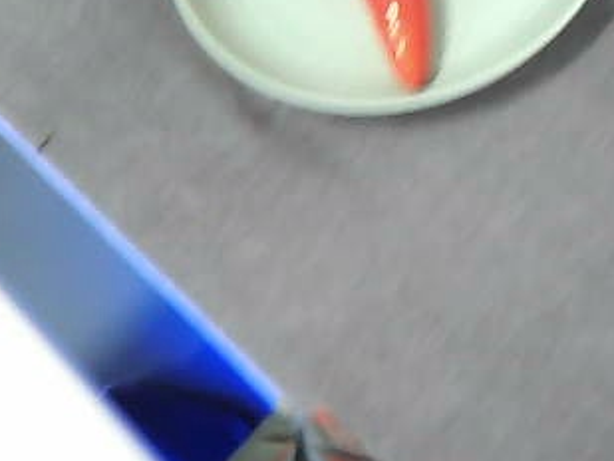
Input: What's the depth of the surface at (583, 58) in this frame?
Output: 37.9 centimetres.
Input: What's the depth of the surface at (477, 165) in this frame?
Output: 37.2 centimetres.
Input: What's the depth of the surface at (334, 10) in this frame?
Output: 40.3 centimetres.
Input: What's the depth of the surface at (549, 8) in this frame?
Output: 37.2 centimetres.
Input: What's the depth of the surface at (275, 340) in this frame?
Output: 36.2 centimetres.
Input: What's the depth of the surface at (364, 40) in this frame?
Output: 39.4 centimetres.
